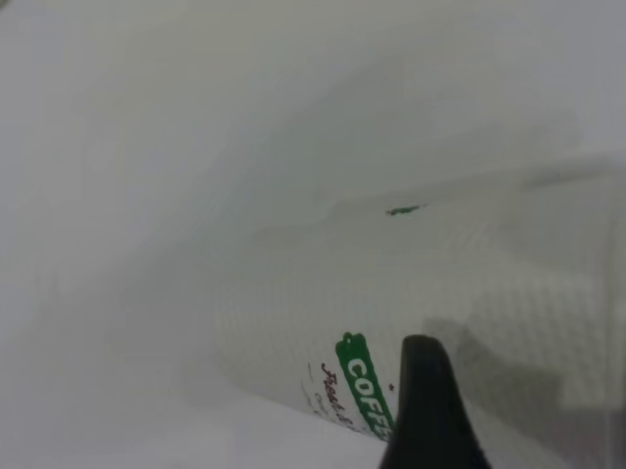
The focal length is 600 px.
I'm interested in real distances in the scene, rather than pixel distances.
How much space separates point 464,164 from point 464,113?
0.019 m

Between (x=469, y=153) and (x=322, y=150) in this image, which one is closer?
(x=469, y=153)

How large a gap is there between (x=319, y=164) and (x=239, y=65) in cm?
6.0

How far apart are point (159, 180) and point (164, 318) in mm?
66

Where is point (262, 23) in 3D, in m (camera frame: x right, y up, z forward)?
(-0.025, 0.095, 0.261)

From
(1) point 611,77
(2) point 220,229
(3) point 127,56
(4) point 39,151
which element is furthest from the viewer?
(4) point 39,151

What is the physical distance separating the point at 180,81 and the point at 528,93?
15.4 cm

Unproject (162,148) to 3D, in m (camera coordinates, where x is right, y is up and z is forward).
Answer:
(-0.074, 0.044, 0.284)

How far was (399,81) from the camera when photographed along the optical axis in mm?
236

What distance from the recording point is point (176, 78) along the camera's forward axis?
11.04 inches

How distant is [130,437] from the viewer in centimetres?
29.4

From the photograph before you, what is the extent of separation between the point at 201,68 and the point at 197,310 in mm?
111

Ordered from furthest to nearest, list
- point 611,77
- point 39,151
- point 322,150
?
1. point 39,151
2. point 322,150
3. point 611,77

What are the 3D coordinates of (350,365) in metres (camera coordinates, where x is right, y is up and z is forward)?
(0.006, -0.023, 0.109)

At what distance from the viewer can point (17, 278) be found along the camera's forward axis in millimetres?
326

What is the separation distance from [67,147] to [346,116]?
0.504ft

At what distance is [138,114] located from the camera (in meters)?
0.290

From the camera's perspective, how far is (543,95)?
0.214 m

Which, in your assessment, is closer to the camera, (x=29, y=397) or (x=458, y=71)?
(x=458, y=71)

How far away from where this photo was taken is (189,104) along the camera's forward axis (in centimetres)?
27.7

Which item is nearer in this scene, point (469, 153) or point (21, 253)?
point (469, 153)

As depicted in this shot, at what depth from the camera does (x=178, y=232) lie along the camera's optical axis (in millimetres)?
281

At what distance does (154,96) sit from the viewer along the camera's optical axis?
28.6 cm
